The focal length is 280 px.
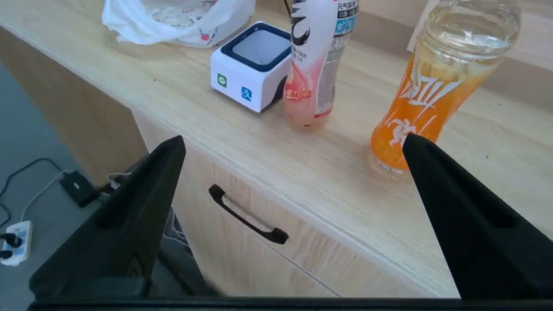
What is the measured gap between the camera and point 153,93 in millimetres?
432

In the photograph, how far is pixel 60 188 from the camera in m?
1.434

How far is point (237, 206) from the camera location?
0.389 meters

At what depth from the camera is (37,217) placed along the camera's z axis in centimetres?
134.7

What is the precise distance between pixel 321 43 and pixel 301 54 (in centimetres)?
2.7

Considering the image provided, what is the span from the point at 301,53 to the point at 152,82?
26.9 centimetres

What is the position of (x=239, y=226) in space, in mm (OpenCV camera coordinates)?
(-54, 114, 449)

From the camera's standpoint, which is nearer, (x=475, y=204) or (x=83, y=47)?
(x=475, y=204)

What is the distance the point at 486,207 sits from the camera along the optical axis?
0.085 m

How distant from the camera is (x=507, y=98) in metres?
0.436

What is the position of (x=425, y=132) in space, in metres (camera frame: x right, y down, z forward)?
(0.148, -0.022, 0.273)

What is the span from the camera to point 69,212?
1.354m

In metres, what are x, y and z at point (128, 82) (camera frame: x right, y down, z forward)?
(-0.231, -0.116, 0.447)

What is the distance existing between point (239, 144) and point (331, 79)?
5.59 inches

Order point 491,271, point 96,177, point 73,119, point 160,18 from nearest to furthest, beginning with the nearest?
point 491,271 → point 160,18 → point 73,119 → point 96,177

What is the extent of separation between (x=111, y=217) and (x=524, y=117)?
1.750 feet

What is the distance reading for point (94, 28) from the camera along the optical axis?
54.8 centimetres

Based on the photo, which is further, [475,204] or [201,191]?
[201,191]

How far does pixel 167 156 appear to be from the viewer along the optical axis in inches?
4.21

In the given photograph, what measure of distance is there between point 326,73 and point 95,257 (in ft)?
0.950

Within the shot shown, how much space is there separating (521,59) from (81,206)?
5.497 ft

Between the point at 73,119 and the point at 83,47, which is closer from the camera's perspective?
the point at 83,47

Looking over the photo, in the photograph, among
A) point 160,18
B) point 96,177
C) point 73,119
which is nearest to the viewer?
point 160,18
